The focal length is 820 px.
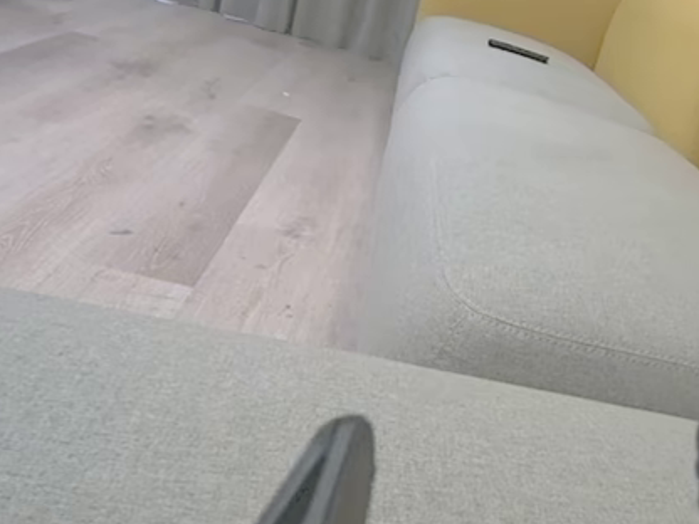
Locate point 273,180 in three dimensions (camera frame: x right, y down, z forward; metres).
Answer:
(-0.157, -0.173, 1.908)

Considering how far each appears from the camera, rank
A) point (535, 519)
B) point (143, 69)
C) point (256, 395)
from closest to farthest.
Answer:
point (535, 519), point (256, 395), point (143, 69)

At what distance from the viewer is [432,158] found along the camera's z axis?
106.8cm

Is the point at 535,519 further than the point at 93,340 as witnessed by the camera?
No

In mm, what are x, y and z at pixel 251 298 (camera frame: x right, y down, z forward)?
(-146, 59, 1336)

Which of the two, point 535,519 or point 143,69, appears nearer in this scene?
point 535,519

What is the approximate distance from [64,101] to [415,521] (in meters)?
1.94

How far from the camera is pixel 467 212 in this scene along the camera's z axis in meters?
0.85

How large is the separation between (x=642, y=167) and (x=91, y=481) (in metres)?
1.05

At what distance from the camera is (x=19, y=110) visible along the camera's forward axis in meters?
1.94

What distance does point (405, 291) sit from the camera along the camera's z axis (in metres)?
0.76

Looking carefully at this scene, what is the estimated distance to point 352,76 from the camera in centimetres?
329.0

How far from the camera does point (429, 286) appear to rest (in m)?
0.72

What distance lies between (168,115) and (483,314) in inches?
65.07

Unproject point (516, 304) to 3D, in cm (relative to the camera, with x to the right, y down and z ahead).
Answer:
(13.7, 3.4, 67.1)

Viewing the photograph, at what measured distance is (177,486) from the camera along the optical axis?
321 mm

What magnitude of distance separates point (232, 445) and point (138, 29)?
9.451 feet

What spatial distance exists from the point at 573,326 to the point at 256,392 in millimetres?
342

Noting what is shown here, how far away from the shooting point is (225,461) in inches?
13.47

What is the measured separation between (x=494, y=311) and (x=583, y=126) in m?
0.78

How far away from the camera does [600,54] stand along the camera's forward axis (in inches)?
108.94

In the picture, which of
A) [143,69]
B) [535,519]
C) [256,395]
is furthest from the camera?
[143,69]

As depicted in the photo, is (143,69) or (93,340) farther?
(143,69)
